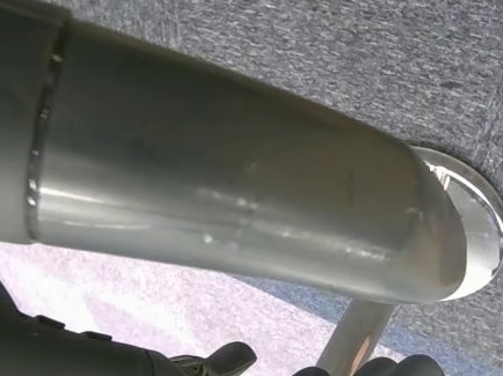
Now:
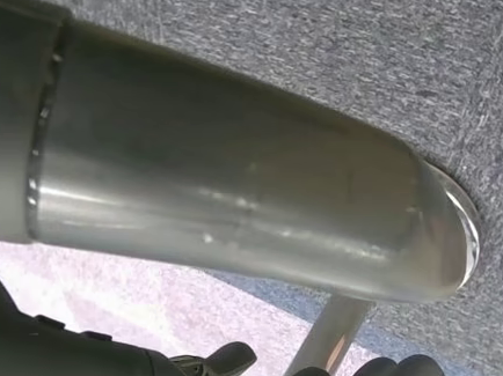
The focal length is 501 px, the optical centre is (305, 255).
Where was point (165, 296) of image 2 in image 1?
[184, 297]
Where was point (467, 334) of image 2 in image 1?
[493, 332]
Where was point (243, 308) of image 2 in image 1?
[263, 308]
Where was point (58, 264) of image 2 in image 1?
[78, 267]
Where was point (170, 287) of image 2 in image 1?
[190, 288]
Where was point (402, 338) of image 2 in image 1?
[426, 337]
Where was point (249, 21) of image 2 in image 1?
[268, 16]
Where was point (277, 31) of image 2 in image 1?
[296, 26]
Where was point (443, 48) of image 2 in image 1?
[468, 37]
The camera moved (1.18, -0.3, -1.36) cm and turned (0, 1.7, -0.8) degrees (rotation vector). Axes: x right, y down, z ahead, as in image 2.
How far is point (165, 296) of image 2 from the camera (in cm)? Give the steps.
Match in image 1: (184, 297)
Lens distortion: small
Without the rotation = (184, 297) rotated by (0, -1.7, 0.8) degrees = (168, 296)
Disparity in x = 168 − 165 = 3 px, too small to triangulate
Estimated depth ≈ 142.2 cm
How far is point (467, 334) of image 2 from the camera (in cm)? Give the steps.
Match in image 1: (493, 332)
Lens distortion: small
Without the rotation = (493, 332) rotated by (0, -1.7, 0.8) degrees = (475, 334)
Disparity in x = 475 − 467 = 8 px, too small to triangulate
Estimated depth ≈ 95.0 cm
